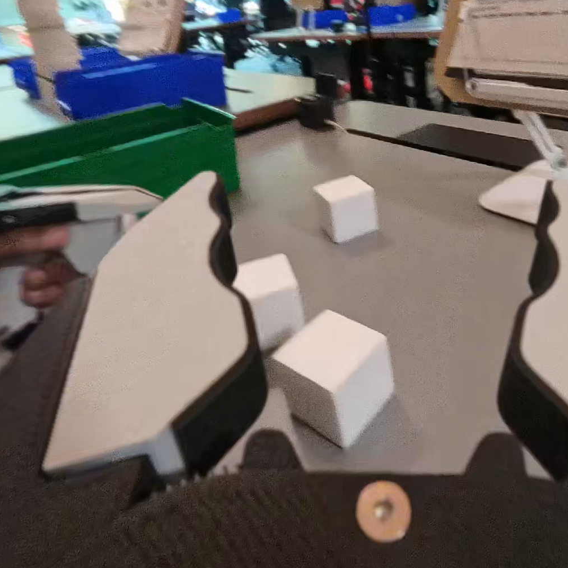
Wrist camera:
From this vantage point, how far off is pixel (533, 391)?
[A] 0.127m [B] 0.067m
[B]
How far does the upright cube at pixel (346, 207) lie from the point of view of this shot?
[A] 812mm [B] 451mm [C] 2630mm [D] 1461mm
[B]
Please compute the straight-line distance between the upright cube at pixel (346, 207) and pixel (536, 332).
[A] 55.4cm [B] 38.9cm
[B]
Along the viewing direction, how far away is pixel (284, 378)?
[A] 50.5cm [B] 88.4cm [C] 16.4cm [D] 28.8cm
[D]
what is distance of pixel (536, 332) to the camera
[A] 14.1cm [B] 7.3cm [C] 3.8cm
[B]
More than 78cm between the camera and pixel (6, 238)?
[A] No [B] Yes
[A]
